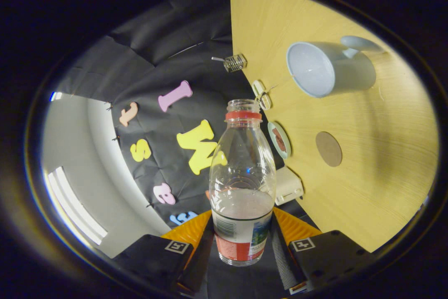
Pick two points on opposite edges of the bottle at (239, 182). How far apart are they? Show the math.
True size ≈ 5.4 cm
Edges: (209, 182), (275, 182)
Size in pixels = 275 - 209 = 66 px
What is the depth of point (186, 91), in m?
0.814
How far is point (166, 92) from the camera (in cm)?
83.4
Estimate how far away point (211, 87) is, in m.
0.802
